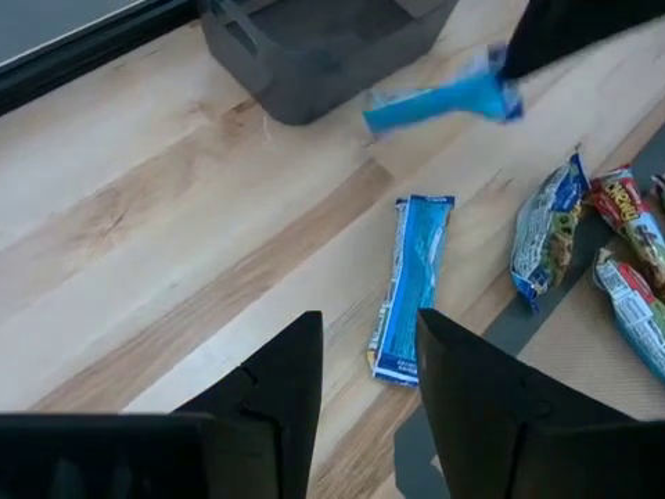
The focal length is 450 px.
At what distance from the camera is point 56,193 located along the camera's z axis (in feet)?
0.998

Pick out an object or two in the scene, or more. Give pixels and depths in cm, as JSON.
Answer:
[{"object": "blue-wrapped bar", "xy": [448, 99], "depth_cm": 25.4}]

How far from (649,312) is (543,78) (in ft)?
0.756

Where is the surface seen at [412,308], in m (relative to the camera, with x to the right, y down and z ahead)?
(0.050, 0.037, 0.280)

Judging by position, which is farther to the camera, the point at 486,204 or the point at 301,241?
the point at 486,204

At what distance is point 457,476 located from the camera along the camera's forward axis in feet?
0.264

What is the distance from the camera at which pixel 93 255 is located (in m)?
0.290

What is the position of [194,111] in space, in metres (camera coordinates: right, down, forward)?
(-0.106, -0.106, 0.346)

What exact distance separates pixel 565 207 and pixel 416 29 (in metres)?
0.177

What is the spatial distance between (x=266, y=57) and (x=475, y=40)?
0.227m

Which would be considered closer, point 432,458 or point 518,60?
point 518,60

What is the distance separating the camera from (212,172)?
12.83 inches

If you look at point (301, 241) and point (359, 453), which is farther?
point (301, 241)

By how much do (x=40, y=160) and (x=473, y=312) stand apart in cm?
31.9

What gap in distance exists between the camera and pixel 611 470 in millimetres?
43

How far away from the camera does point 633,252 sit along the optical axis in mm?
318

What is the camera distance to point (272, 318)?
28.8cm

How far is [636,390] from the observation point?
0.977ft
